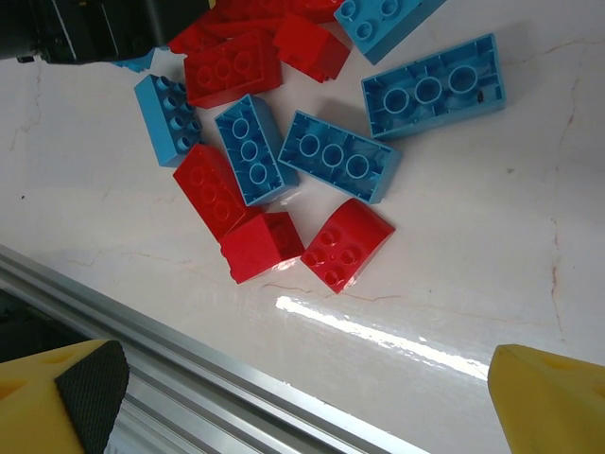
Which side of the light-blue brick seen at (250, 136) is the midpoint between the glossy red brick seen at (354, 232) and the light-blue brick seen at (250, 136), left or right? Answer: Right
Which way, rightward or leftward in the camera's view, must the light-blue brick seen at (250, 136) be slid to knock into the glossy red brick seen at (354, 232)? Answer: Rightward
